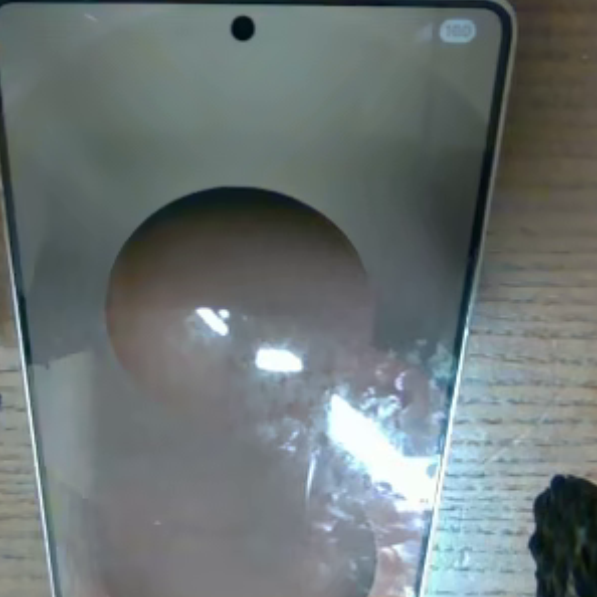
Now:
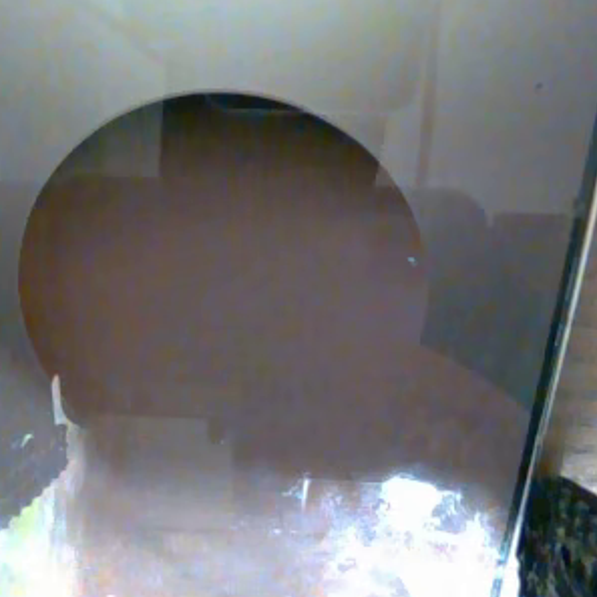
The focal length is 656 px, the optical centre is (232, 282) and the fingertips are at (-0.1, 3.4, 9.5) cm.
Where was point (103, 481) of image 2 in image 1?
[155, 439]
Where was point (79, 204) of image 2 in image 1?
[143, 253]
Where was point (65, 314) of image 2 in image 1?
[131, 325]
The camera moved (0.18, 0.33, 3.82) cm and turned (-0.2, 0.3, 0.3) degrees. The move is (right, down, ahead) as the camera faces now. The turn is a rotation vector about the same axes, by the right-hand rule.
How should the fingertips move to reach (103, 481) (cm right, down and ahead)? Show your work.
Same point in image 1: (155, 439)
Lens distortion: small
With the camera's turn undone = (155, 439) rotated by (0.2, -0.3, -0.3) degrees = (152, 437)
Parallax in x = 152 - 103 = 49 px
Pixels from centre = 152 - 232 = -80 px
Depth = (focal length * move right - pixels from centre * move ahead) / parallax = (656 * 0.18 - (-80) * 3.82) / 49 = (118.08 - (-305.6)) / 49 = 423.68 / 49 = 8.6 cm
Right of the camera = (x - centre x) * depth / focal length = (103 - 232) * 8.6 / 656 = -1.7 cm
Down from the camera = (y - centre y) * depth / focal length = (481 - 282) * 8.6 / 656 = 2.6 cm
Offset = (right, down, depth) - fingertips = (-1.7, 2.6, 8.6) - (-0.1, 3.4, 9.5) = (-1.6, -0.8, -0.9) cm
Would closing now pinch that exact spot? maybe
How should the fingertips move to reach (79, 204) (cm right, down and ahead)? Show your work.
Same point in image 1: (143, 253)
Lens distortion: small
With the camera's turn undone = (143, 253) rotated by (0.2, -0.3, -0.3) degrees = (139, 251)
Parallax in x = 139 - 79 = 60 px
Pixels from centre = 139 - 232 = -93 px
Depth = (focal length * move right - pixels from centre * move ahead) / parallax = (656 * 0.18 - (-93) * 3.82) / 60 = (118.08 - (-355.26)) / 60 = 473.34 / 60 = 7.9 cm
Right of the camera = (x - centre x) * depth / focal length = (79 - 232) * 7.9 / 656 = -1.8 cm
Down from the camera = (y - centre y) * depth / focal length = (204 - 282) * 7.9 / 656 = -0.9 cm
Offset = (right, down, depth) - fingertips = (-1.8, -0.9, 7.9) - (-0.1, 3.4, 9.5) = (-1.7, -4.3, -1.6) cm
Would closing now pinch that exact spot? no
